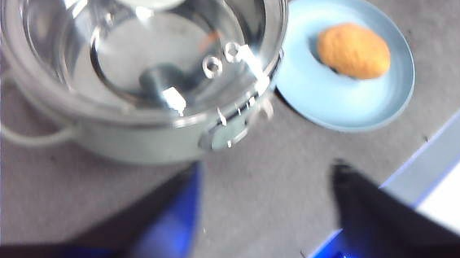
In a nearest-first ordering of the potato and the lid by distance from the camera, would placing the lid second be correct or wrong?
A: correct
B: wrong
B
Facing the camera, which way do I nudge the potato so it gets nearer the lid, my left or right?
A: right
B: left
A
